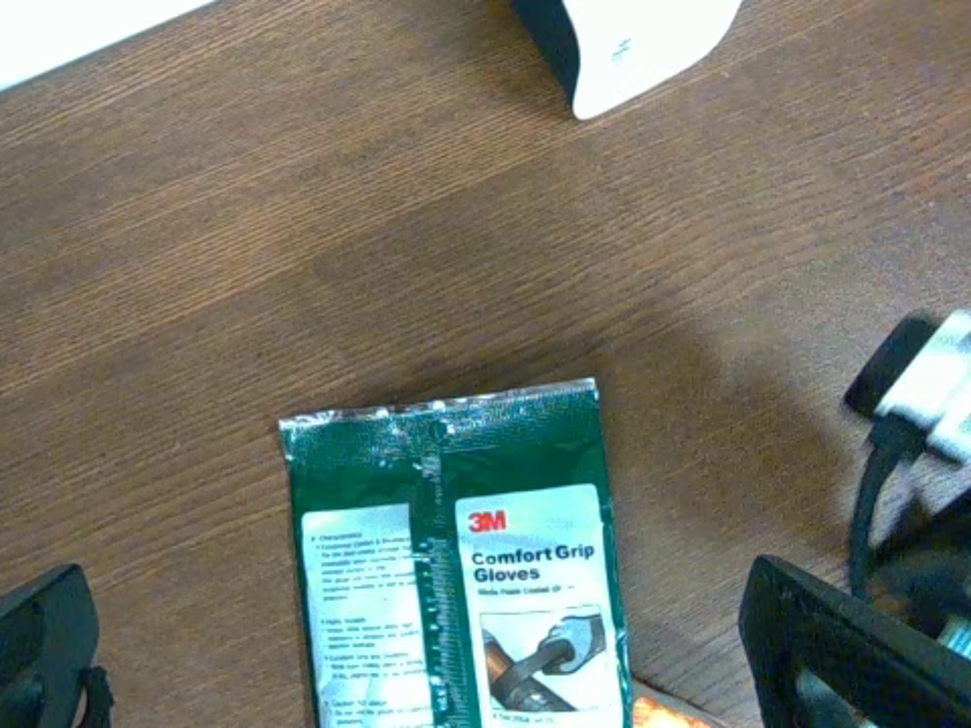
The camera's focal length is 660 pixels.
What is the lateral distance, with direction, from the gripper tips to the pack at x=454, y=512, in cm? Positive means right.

+1.4

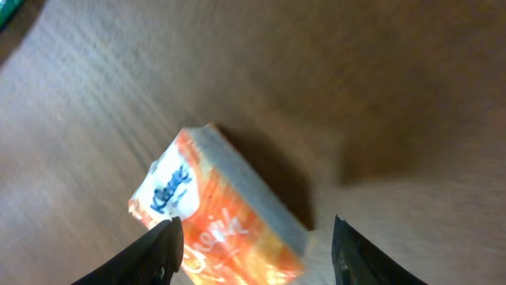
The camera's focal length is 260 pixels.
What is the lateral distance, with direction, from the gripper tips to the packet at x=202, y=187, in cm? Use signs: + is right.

-2.0

